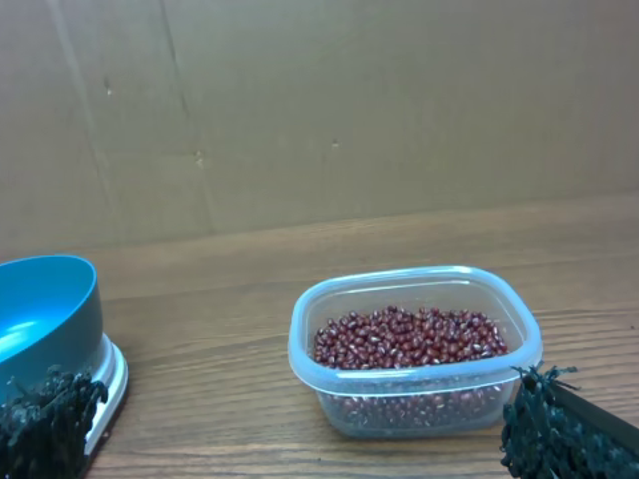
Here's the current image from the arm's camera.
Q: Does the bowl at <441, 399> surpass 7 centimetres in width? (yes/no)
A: yes
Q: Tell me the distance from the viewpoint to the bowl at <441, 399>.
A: 25.4 centimetres
